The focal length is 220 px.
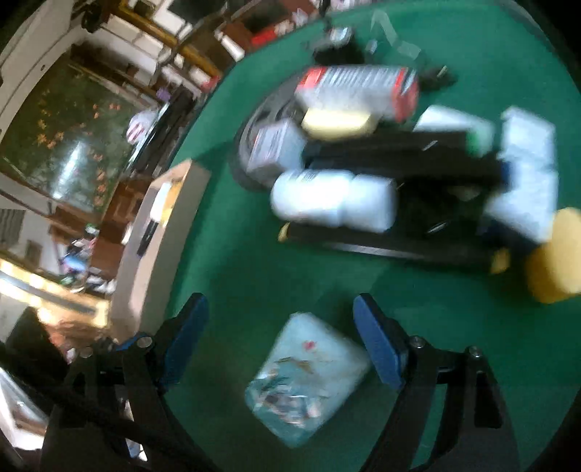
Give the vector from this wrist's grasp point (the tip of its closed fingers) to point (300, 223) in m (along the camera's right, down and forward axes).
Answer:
(0.014, -0.048, 0.036)

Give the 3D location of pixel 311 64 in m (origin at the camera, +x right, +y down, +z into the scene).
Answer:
(0.053, -0.287, 0.284)

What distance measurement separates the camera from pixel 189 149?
458 millimetres

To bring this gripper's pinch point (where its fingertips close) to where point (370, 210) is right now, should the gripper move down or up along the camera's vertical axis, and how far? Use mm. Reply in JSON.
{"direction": "up", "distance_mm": 54}

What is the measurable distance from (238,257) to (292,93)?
244mm

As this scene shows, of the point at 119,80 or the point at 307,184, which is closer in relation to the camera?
the point at 307,184

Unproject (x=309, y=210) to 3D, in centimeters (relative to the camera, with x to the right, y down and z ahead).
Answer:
(2.1, -2.0, 15.2)

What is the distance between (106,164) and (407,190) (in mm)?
3178

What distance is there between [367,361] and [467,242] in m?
0.086

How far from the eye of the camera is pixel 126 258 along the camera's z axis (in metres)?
0.373

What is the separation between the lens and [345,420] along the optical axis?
0.329 ft

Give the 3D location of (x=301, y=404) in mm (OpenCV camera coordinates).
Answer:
(12, 93, 101)

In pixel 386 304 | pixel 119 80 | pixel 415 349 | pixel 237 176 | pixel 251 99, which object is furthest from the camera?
pixel 119 80

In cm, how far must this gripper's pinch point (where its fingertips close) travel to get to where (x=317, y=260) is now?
4.5

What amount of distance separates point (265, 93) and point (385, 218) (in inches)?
12.88

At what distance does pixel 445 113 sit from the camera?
10.5cm

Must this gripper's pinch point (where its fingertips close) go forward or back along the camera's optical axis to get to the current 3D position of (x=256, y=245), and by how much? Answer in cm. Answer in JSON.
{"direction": "forward", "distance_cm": 7.3}

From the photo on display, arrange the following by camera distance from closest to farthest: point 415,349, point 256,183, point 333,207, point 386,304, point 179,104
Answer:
point 415,349, point 386,304, point 333,207, point 256,183, point 179,104

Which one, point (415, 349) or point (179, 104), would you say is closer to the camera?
point (415, 349)

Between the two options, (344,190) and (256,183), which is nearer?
(344,190)

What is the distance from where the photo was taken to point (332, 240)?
0.143m

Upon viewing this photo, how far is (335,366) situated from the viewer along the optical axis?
103 millimetres

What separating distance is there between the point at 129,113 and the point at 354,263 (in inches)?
134.17

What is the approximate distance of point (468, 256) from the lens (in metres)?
0.088

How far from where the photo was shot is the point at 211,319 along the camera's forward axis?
0.205 meters

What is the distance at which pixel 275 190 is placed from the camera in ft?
0.552

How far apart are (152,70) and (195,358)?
144.56 inches
